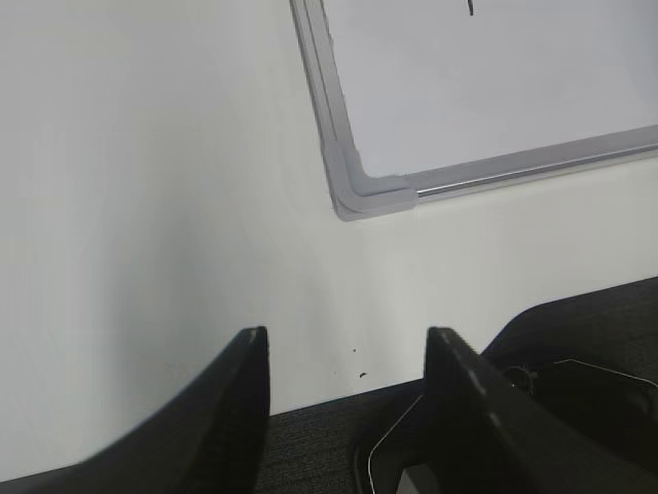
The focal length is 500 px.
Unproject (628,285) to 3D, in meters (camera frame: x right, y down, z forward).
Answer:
(0.200, 0.037, 0.341)

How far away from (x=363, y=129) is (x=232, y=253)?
114mm

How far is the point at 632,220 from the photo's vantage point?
320 mm

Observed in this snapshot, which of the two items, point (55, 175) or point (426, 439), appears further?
point (426, 439)

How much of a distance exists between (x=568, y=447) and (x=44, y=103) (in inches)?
14.04

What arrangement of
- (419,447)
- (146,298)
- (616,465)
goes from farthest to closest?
(419,447), (146,298), (616,465)

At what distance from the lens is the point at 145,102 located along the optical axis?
1.089 ft

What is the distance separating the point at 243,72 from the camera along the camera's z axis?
337 millimetres

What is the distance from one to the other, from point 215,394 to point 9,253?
284mm

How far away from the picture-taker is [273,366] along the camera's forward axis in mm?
299

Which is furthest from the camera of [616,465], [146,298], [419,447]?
[419,447]

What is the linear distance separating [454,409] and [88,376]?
10.46 inches

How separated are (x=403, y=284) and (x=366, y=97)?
0.122 m

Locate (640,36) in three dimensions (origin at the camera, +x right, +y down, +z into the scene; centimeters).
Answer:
(20.5, -12.8, 33.6)

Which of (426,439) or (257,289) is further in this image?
(426,439)

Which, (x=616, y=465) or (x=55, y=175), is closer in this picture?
(x=616, y=465)

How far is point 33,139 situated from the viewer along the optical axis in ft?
1.069

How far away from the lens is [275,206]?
0.319 meters

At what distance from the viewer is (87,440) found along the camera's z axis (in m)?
0.290

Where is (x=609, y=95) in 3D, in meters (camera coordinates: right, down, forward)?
(0.180, -0.087, 0.327)

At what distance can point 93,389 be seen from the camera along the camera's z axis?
0.296m

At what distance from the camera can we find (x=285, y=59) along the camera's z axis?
339 millimetres

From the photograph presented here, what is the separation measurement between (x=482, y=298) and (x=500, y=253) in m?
0.031
